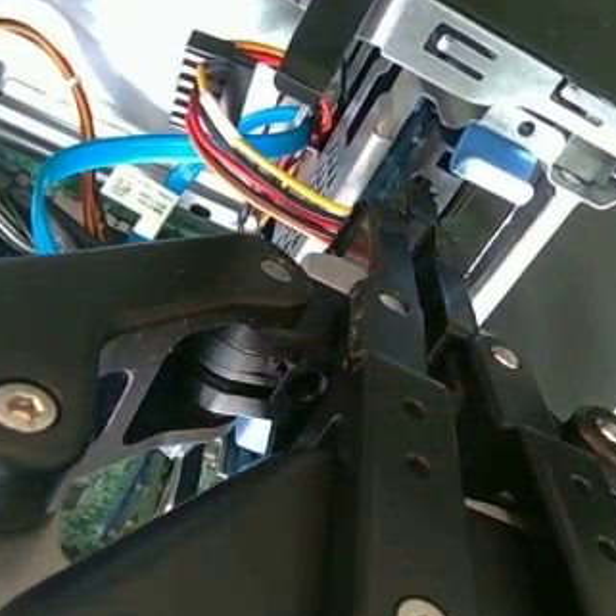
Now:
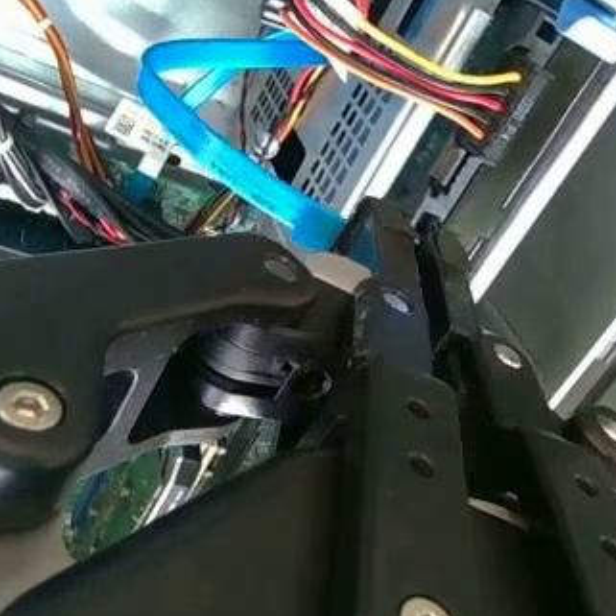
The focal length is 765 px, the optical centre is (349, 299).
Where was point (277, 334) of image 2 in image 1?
on the gripper
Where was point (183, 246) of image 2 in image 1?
on the gripper
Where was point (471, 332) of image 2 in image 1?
on the gripper
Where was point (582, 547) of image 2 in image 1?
on the gripper
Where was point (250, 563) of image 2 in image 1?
on the gripper
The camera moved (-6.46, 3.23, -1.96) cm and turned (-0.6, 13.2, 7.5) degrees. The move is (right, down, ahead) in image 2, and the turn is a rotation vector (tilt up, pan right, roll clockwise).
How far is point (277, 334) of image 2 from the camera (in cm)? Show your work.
Same point in image 1: it moves with the camera, so can't triangulate
Depth by eye ≈ 10.9 cm
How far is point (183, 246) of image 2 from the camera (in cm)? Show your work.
Same point in image 1: it moves with the camera, so can't triangulate
Depth by eye ≈ 10.5 cm
